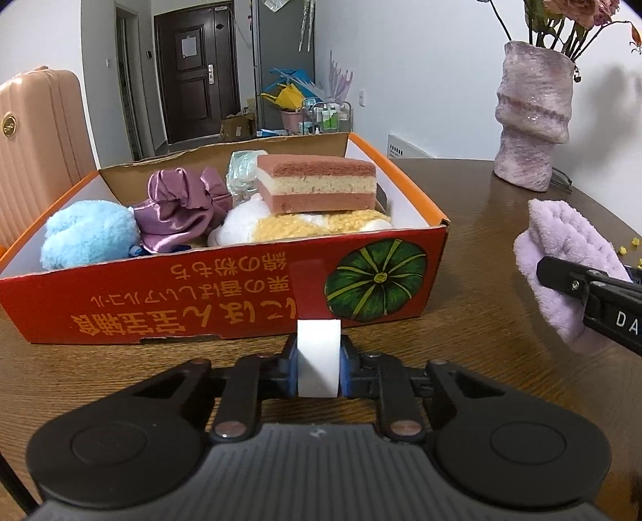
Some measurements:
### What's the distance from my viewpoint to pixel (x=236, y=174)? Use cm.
I'd estimate 27.8 cm.

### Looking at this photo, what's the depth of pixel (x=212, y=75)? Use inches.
It's 136.3 in away.

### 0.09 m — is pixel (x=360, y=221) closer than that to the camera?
no

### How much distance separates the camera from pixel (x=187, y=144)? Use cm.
About 370.8 cm.

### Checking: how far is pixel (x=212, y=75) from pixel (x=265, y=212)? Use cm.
Roughly 451.5 cm.

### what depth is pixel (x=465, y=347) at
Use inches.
The camera is 6.6 in from pixel (x=465, y=347).

